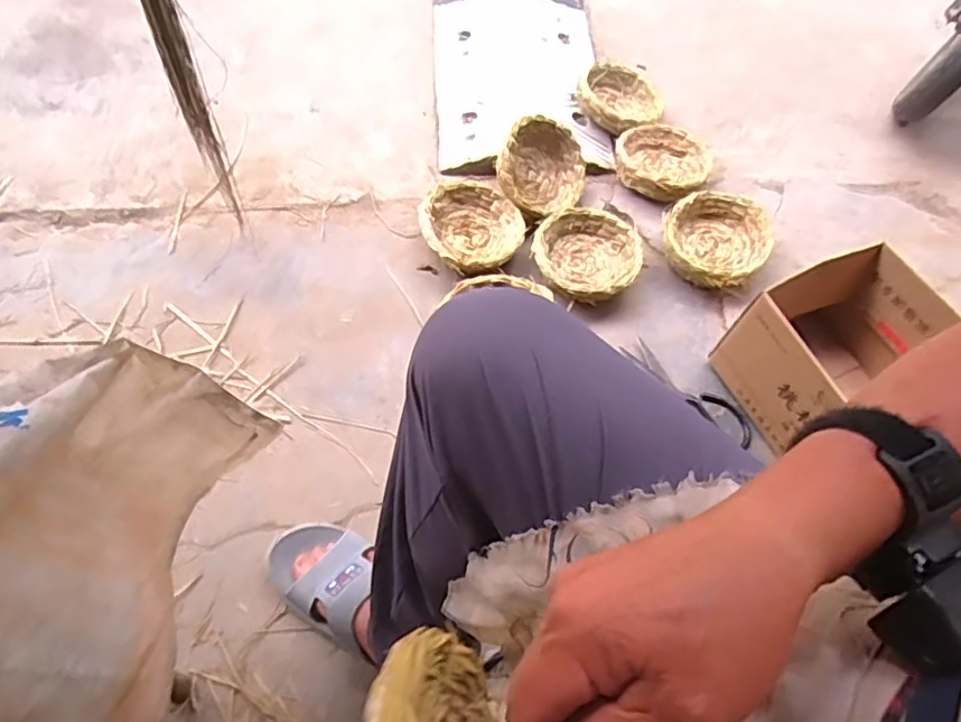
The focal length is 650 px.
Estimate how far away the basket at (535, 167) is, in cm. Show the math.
Opposite edges: (538, 114), (537, 220)
True size ≈ 18.2 cm
Apparent size = √((538 − 537)² + (220 − 114)²) = 106 px
Depth = focal length × true size / apparent size = 650 × 18.2 / 106 = 111.6 cm
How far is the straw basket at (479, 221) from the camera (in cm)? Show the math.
Opposite edges: (420, 227), (527, 227)
True size ≈ 17.9 cm
Apparent size = 527 − 420 = 107 px
Depth = focal length × true size / apparent size = 650 × 17.9 / 107 = 108.7 cm
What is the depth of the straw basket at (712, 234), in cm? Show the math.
Opposite edges: (662, 240), (774, 240)
True size ≈ 18.9 cm
Apparent size = 774 − 662 = 112 px
Depth = focal length × true size / apparent size = 650 × 18.9 / 112 = 109.7 cm
